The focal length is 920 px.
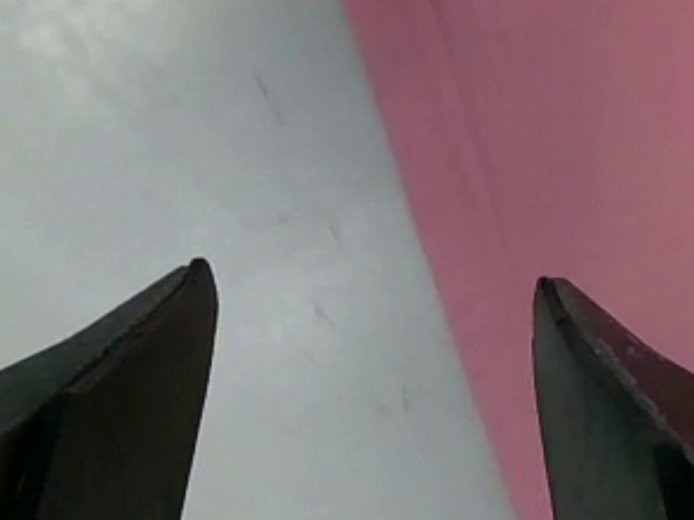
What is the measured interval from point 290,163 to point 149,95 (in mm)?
42

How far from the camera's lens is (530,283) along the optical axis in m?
0.274

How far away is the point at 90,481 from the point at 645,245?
20.9 cm

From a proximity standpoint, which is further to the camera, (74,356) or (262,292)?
(262,292)

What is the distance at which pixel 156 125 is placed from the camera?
0.252 meters

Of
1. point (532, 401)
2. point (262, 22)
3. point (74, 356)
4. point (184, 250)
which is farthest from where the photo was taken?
point (532, 401)

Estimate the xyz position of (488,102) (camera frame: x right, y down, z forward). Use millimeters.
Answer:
(39, -44, 253)

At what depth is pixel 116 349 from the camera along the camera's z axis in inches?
4.28

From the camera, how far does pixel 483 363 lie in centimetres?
28.4

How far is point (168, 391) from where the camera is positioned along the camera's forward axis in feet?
0.414

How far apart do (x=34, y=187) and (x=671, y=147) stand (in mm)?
180

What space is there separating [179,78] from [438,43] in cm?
7.0

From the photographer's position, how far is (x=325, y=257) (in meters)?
0.268

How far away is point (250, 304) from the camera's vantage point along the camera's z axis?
27.3 centimetres

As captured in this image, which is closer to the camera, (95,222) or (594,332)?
(594,332)

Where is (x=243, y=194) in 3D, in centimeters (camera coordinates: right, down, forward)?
(-2.9, -1.9, 26.0)

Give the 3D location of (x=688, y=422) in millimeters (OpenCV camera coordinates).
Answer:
(32, 15, 86)

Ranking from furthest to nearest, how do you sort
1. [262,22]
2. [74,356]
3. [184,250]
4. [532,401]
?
[532,401] → [184,250] → [262,22] → [74,356]

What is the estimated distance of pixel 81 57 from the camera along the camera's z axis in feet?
0.800

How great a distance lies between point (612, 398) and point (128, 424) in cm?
5.5

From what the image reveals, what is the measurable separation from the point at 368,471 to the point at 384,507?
1.5 centimetres

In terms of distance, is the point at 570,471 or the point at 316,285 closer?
the point at 570,471

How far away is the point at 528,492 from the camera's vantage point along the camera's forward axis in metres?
0.303
